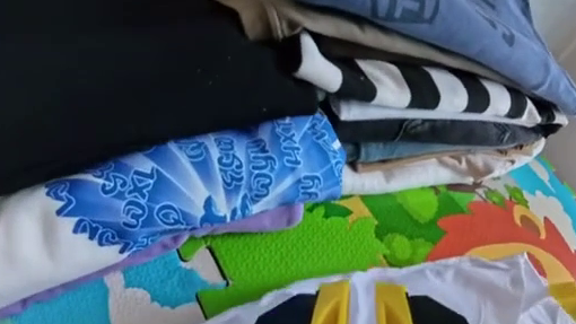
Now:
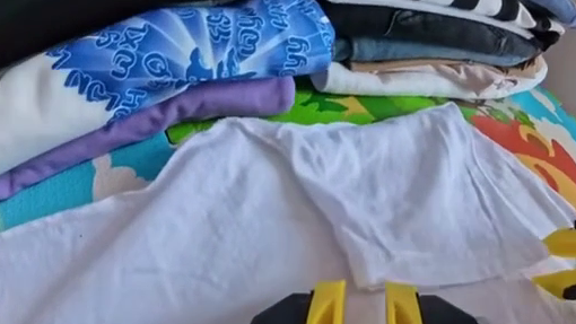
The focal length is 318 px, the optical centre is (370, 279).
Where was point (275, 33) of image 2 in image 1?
[288, 173]
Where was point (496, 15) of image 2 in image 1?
[504, 114]
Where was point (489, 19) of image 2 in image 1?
[496, 118]
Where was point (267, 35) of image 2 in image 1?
[280, 176]
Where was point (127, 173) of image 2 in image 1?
[141, 296]
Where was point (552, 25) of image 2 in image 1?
[557, 117]
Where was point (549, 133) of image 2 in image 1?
[541, 210]
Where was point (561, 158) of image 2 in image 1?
[552, 238]
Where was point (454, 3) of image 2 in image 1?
[465, 110]
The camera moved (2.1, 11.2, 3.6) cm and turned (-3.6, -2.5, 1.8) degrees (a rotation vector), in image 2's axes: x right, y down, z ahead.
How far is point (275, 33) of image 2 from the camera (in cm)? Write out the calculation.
Same point in image 1: (288, 173)
Lens distortion: too large to triangulate
Depth ≈ 22.7 cm
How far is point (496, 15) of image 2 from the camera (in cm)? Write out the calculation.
Same point in image 1: (504, 114)
Lens distortion: too large to triangulate
Depth ≈ 34.1 cm
